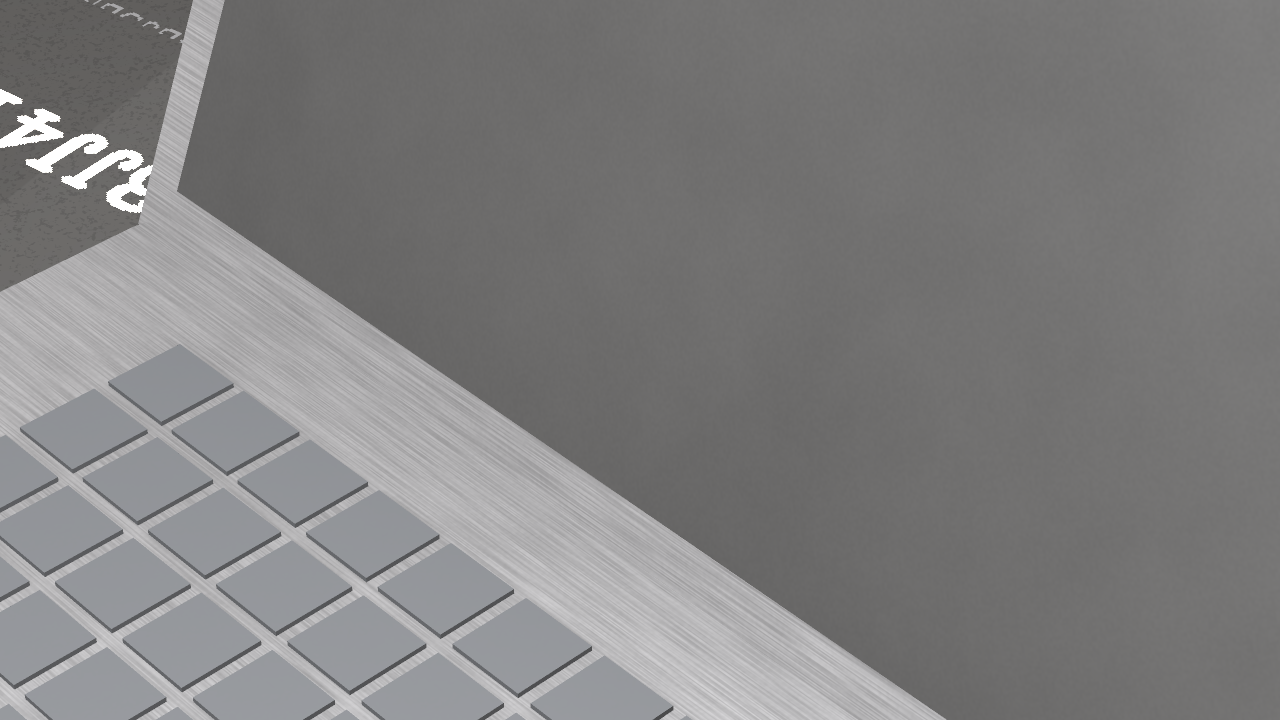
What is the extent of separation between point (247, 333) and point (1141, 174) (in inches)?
7.54

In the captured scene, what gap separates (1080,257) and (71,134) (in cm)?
26.5

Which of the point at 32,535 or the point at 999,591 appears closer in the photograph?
the point at 999,591

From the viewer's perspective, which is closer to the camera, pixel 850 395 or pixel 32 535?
pixel 850 395

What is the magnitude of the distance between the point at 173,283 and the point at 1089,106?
20.3 centimetres

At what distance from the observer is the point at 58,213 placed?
61.8cm

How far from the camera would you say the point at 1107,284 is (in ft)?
1.468

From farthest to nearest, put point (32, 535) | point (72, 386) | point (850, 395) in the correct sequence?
point (72, 386) > point (32, 535) > point (850, 395)

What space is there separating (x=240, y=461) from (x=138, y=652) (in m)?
0.049

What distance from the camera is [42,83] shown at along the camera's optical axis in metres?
0.656

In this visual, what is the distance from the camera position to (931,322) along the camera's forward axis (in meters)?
0.469

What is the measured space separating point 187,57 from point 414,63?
0.063m

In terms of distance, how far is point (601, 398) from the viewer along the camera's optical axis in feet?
1.696

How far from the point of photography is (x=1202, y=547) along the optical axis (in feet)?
1.444

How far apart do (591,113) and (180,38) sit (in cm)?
18.4

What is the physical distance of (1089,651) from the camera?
455 mm

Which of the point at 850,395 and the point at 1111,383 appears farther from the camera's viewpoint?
the point at 850,395

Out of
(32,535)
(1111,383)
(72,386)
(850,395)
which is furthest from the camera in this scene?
(72,386)

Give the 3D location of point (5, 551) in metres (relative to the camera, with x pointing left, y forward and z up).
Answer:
(0.107, 0.518, -0.032)

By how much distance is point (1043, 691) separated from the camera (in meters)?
0.461

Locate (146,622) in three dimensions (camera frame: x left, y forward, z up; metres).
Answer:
(0.081, 0.504, -0.043)

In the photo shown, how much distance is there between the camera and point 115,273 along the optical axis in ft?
1.906

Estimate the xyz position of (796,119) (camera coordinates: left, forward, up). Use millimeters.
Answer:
(-25, 484, 38)
